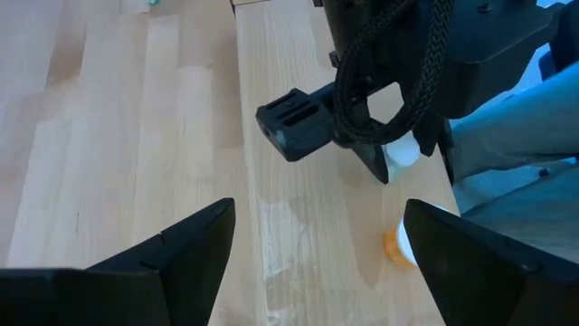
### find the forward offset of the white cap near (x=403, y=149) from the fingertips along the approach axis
Approx. 126 mm.

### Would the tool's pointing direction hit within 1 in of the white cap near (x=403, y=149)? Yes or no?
no

